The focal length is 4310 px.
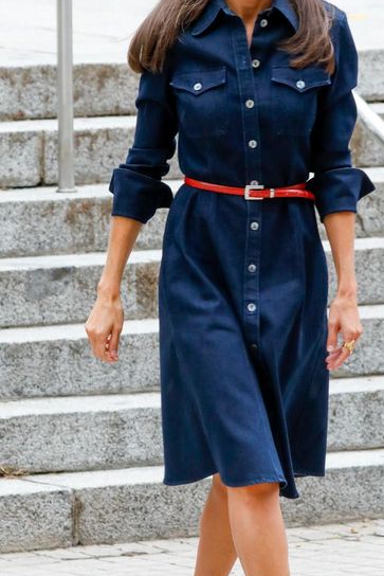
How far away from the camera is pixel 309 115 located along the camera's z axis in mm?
9262

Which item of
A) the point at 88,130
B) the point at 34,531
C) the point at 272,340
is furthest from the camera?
the point at 88,130

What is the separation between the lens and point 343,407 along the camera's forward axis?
44.7ft

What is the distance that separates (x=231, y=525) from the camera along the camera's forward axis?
9118 mm

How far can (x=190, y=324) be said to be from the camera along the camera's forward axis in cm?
914

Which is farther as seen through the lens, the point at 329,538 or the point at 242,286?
the point at 329,538

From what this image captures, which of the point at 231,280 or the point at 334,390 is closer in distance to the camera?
the point at 231,280

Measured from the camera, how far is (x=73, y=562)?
1229 centimetres

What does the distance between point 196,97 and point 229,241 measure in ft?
1.03

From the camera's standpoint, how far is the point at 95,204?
47.9 feet

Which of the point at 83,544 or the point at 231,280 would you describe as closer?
the point at 231,280

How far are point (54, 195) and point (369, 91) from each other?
2.29m

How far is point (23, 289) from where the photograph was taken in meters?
13.9

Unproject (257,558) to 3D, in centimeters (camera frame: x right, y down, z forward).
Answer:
(14, 56, 895)

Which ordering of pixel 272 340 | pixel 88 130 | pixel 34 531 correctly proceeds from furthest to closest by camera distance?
pixel 88 130 → pixel 34 531 → pixel 272 340

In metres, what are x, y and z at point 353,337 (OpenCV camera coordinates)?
(0.35, 0.11, 9.36)

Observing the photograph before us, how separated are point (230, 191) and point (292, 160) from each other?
0.15m

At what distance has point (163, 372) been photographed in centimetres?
946

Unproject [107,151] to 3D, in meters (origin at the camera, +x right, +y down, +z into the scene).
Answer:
(-0.30, -0.48, 15.36)

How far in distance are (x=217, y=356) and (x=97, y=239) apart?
5.63m

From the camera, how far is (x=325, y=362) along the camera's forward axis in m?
9.37

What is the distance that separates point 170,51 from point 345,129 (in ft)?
1.40

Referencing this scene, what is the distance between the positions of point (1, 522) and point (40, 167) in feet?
9.49
